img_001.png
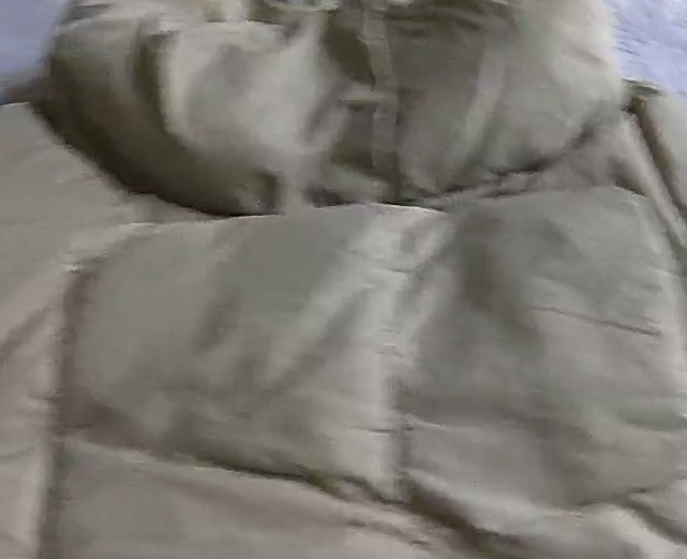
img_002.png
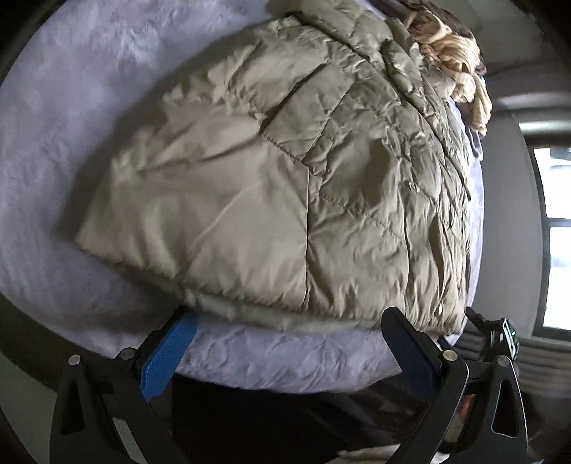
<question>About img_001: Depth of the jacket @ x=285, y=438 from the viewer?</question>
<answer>16.8 cm or so.</answer>
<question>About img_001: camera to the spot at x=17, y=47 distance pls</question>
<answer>34.0 cm or so.</answer>
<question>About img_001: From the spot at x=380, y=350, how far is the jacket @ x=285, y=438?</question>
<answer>My estimate is 3.6 cm.</answer>
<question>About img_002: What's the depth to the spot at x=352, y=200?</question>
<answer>The camera is 16.0 cm from the spot at x=352, y=200.</answer>
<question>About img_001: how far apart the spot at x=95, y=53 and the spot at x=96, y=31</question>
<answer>approx 1.3 cm</answer>
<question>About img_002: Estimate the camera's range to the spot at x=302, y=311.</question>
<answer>12.5 cm, roughly.</answer>
